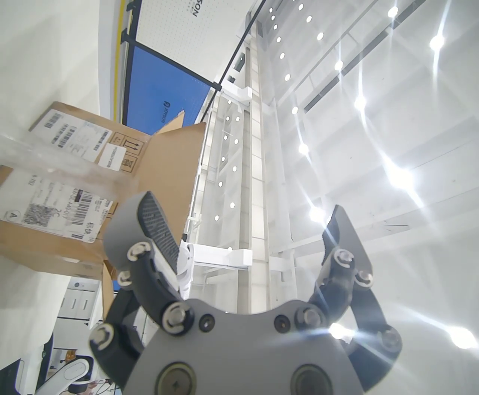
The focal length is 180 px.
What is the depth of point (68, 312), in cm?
210.4
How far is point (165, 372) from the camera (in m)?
0.048
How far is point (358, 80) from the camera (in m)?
3.870
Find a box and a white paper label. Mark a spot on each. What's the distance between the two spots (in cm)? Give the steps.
Box: pixel (162, 162), depth ≈ 28.1 cm
White paper label: pixel (112, 156), depth ≈ 27.5 cm
Difference across the image ≈ 8.0 cm
Depth difference = 28.1 - 27.5 = 0.6 cm
Total distance = sqrt(difference across the image^2 + depth difference^2) = sqrt(8.0^2 + 0.6^2) = 8.0 cm
